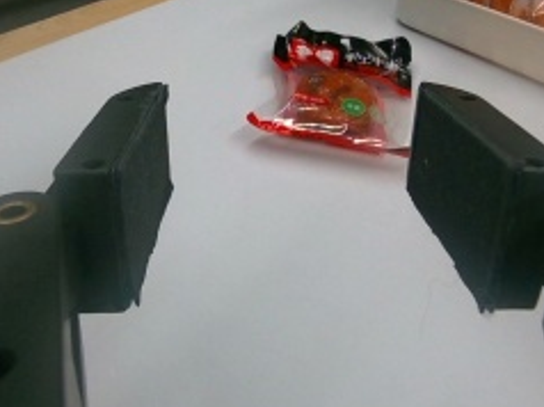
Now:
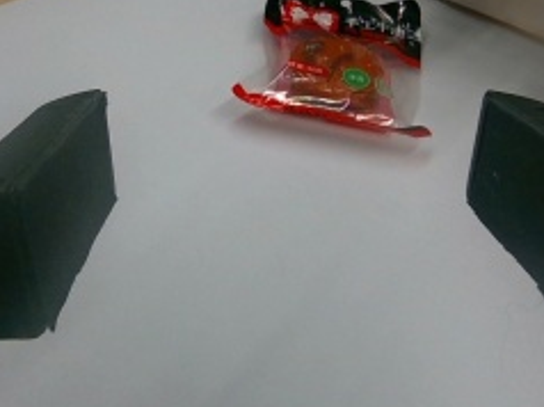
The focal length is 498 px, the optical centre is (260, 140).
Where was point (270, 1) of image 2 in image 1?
[278, 40]
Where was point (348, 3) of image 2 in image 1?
[347, 41]
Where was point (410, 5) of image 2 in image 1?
[402, 42]
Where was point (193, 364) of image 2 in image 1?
[217, 343]
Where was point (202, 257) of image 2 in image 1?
[223, 257]
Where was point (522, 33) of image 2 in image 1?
[503, 66]
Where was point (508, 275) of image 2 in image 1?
hidden
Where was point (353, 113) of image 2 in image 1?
[351, 137]
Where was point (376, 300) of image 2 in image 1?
[369, 293]
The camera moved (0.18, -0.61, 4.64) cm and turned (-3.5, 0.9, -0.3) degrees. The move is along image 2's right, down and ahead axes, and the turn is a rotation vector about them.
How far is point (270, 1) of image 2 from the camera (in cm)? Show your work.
Same point in image 1: (278, 40)
Lens distortion: small
Without the rotation = (278, 40) rotated by (3.5, -0.9, 0.3) degrees = (271, 8)
Shift in y = 8 - 1 = 7 px, too small to triangulate
Estimated depth ~ 36.5 cm
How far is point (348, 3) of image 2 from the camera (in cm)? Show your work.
Same point in image 1: (347, 41)
Lens distortion: small
Without the rotation = (347, 41) rotated by (3.5, -0.9, 0.3) degrees = (341, 10)
Shift in x = 341 - 348 = -7 px, too small to triangulate
Estimated depth ~ 38.5 cm
